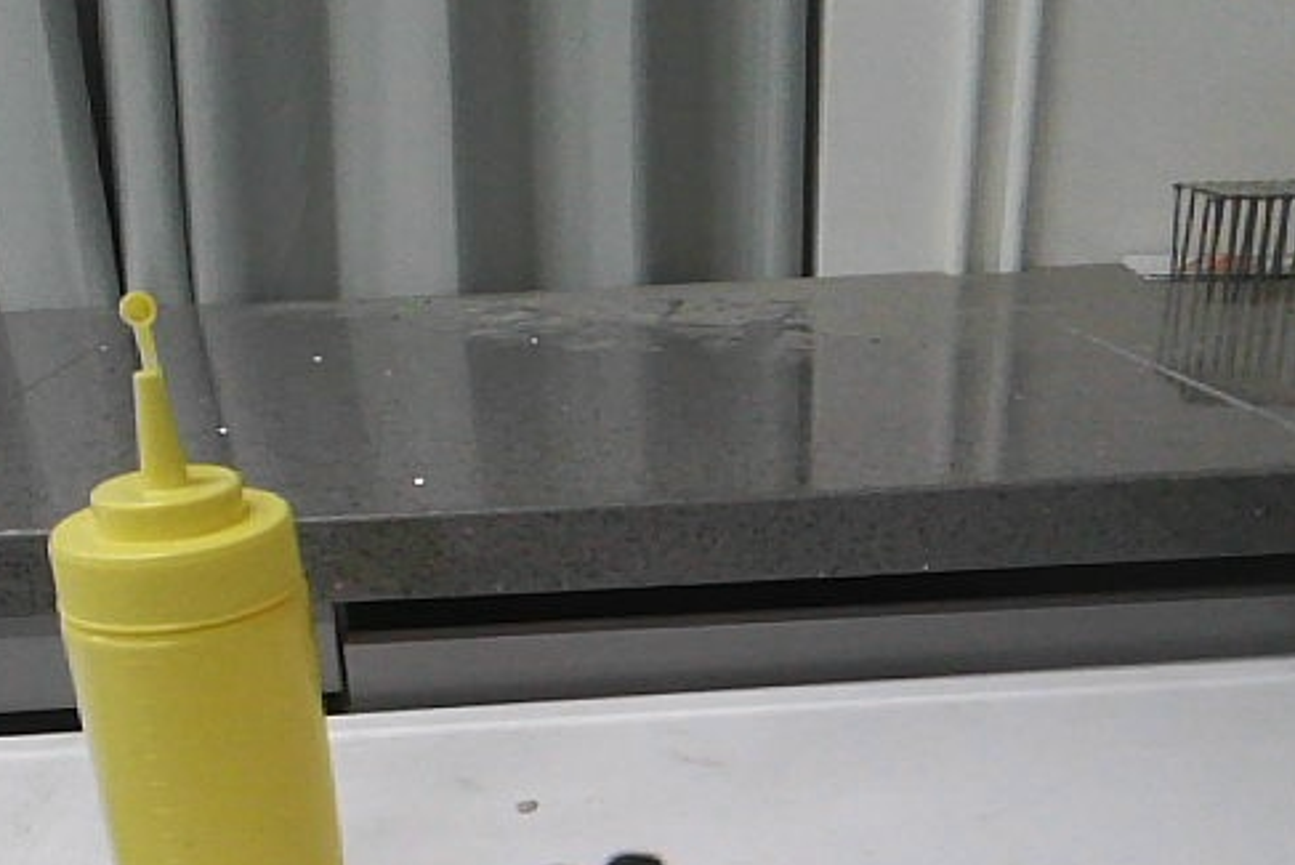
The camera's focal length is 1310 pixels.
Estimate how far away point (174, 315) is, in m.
1.097
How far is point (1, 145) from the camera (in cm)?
109.6
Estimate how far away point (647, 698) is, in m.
0.610
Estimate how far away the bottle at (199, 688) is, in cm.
33.7
